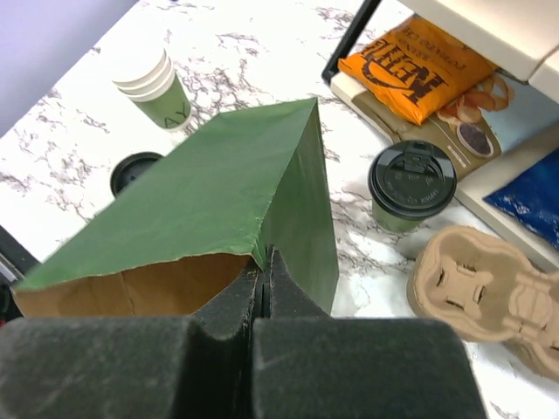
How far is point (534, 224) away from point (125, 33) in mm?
757

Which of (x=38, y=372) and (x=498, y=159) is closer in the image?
(x=38, y=372)

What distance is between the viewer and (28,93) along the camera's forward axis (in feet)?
2.13

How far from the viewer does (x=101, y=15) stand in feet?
2.26

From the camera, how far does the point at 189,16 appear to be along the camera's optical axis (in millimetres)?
663

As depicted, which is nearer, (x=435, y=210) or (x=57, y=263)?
(x=57, y=263)

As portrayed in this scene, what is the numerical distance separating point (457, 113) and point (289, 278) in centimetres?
41.8

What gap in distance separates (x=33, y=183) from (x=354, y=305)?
0.55 m

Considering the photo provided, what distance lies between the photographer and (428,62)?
0.45 metres

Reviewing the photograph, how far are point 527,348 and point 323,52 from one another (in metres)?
0.51

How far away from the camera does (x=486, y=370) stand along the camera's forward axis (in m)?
0.39

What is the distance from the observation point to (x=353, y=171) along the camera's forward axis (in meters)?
0.50

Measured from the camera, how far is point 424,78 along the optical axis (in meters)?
0.44

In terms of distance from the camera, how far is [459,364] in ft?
0.10

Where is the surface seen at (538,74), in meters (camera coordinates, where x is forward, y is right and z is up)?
(0.259, 0.196, 0.105)

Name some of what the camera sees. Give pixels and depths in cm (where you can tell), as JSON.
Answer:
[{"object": "brown pulp carrier", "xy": [489, 292], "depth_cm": 36.6}, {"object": "takeout coffee", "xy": [410, 185], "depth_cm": 35.4}, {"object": "loose black lid", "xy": [135, 170]}]

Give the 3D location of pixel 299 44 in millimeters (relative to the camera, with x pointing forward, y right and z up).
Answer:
(597, 30, 293)

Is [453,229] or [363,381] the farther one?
[453,229]
